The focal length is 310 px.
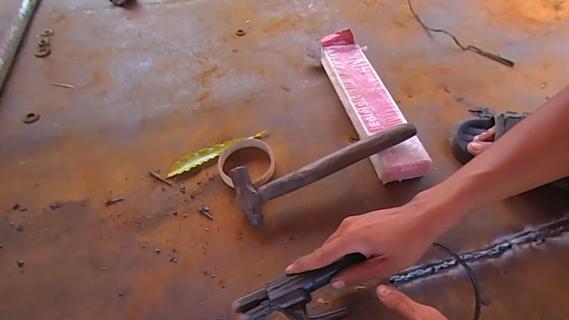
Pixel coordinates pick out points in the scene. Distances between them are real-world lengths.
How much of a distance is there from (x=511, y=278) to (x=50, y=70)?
87.0cm

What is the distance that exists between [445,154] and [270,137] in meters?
0.301

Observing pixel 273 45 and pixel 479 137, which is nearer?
pixel 479 137

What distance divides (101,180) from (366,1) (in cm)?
75.4

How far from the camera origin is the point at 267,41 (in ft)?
2.293

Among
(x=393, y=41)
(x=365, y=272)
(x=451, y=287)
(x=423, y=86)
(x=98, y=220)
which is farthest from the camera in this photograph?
(x=393, y=41)

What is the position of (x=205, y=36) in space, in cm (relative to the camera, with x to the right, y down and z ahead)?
(-18.2, -28.6, 70.5)

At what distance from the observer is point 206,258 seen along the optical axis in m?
0.417

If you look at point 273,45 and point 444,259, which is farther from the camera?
point 273,45

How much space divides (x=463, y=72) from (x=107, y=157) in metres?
0.715

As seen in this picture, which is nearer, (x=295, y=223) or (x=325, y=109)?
(x=295, y=223)

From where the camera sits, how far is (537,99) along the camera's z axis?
595 millimetres

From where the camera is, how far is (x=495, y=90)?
0.621 metres

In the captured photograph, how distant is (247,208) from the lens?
43.3 cm

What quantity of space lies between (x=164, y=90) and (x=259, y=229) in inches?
13.24

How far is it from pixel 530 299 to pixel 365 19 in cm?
64.7

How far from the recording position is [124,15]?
73.8 centimetres

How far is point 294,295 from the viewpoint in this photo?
336mm

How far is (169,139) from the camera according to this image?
0.525m

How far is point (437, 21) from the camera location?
2.493 feet

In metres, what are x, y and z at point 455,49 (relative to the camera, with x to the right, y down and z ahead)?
(0.391, -0.253, 0.698)

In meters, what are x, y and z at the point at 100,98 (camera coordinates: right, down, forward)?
(-0.348, -0.116, 0.578)

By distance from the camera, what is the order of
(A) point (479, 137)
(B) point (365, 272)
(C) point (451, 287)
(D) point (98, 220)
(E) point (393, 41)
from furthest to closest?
(E) point (393, 41) → (A) point (479, 137) → (D) point (98, 220) → (C) point (451, 287) → (B) point (365, 272)
